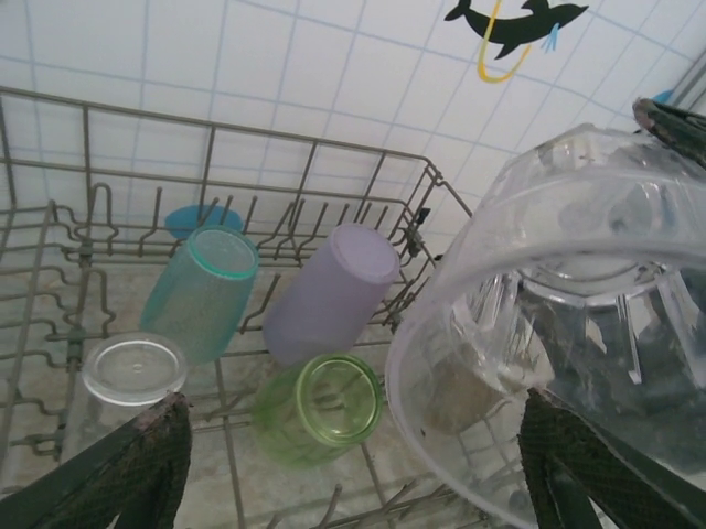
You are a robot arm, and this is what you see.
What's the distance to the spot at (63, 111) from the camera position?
Approximately 0.380m
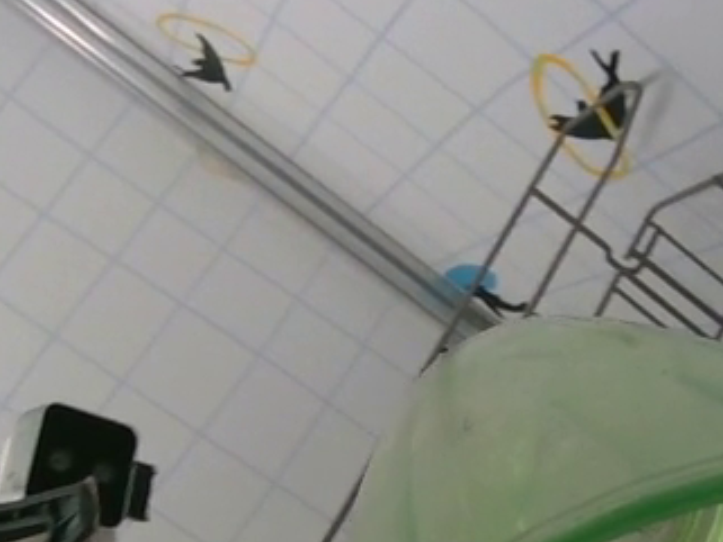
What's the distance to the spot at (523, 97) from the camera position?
Approximately 0.601m
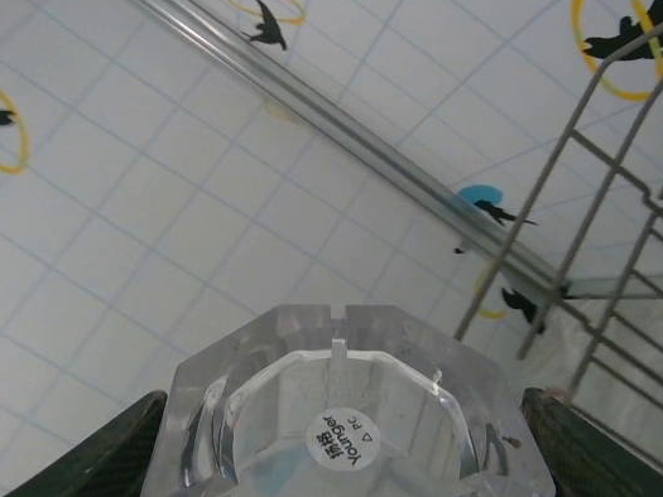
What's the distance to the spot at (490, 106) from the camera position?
Approximately 0.444m
